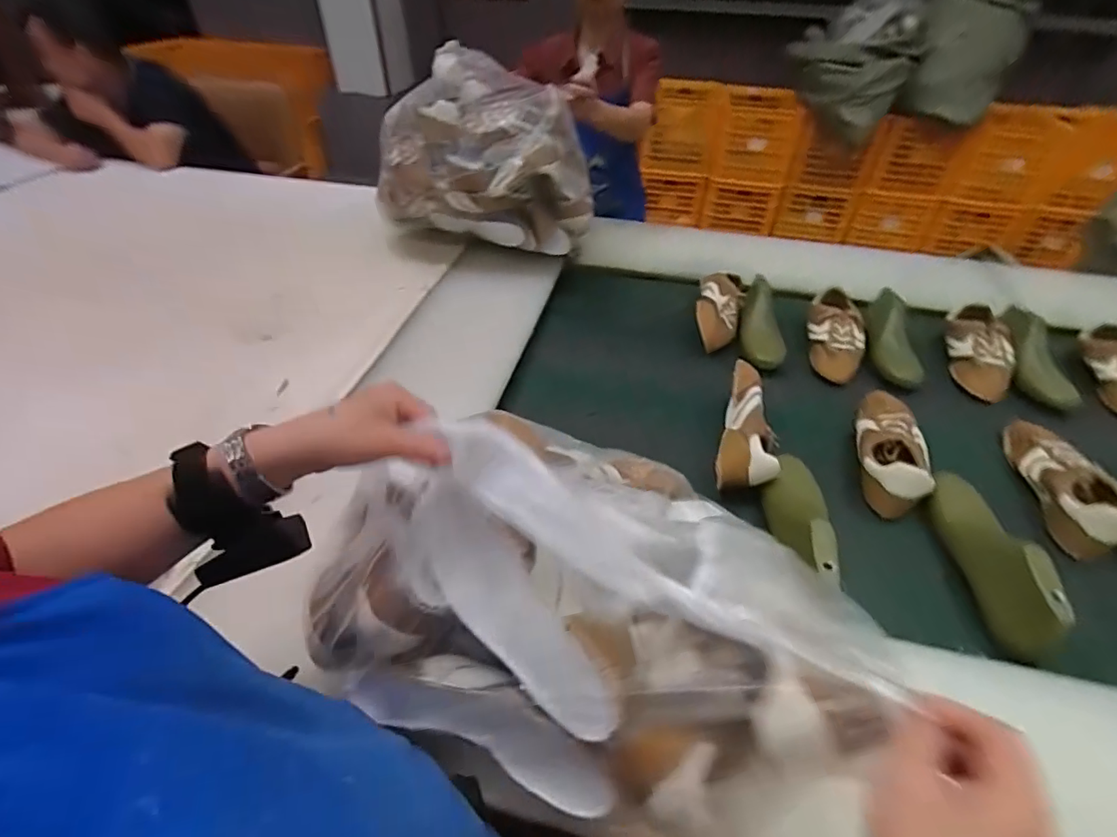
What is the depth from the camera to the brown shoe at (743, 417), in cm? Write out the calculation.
Edges: (736, 360), (754, 487)
Actual size across the line of sight ~ 19.7 cm
Apparent size = sqrt((754 - 736)**2 + (487 - 360)**2) = 128 px
Focal length ~ 510 px
Distance from the camera = focal length * actual size / apparent size = 510 * 19.7 / 128 = 78.5 cm
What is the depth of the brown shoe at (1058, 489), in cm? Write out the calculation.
Edges: (1022, 419), (1100, 556)
Actual size across the line of sight ~ 23.3 cm
Apparent size = sqrt((1100 - 1022)**2 + (556 - 419)**2) = 158 px
Distance from the camera = focal length * actual size / apparent size = 510 * 23.3 / 158 = 75.2 cm
